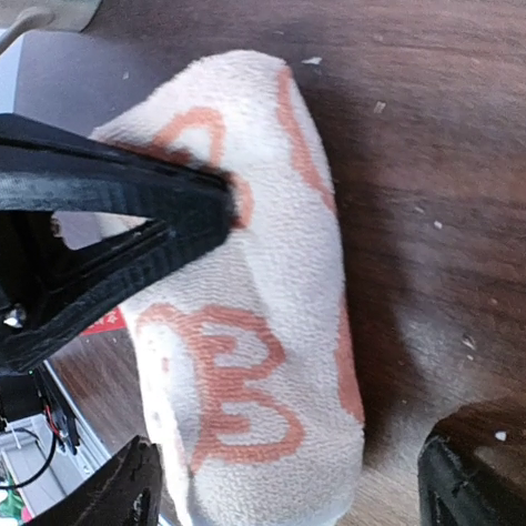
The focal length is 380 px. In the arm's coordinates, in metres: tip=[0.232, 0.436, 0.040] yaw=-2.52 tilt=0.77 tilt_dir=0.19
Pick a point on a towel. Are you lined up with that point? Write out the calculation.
Towel: at (255, 327)
Going straight down, the gripper lands at: (288, 458)
Offset right in the picture ~ -0.008 m
Offset up in the picture ~ 0.037 m
Picture right, in the arm's axes = (cos(yaw), sin(yaw)) = (cos(-2.52), sin(-2.52)) = (-0.813, -0.582)
Picture up, in the arm's axes = (-sin(yaw), cos(yaw)) = (0.582, -0.813)
Move = offset right * picture right + offset up * picture up = -0.008 * (-0.813, -0.582) + 0.037 * (0.582, -0.813) = (0.028, -0.025) m
New position = tip + move = (0.232, 0.436) + (0.028, -0.025) = (0.260, 0.411) m
Distance to move = sqrt(0.028**2 + (-0.025)**2) = 0.038 m
Lined up (within 0.02 m)? 0.038 >= 0.02, so no
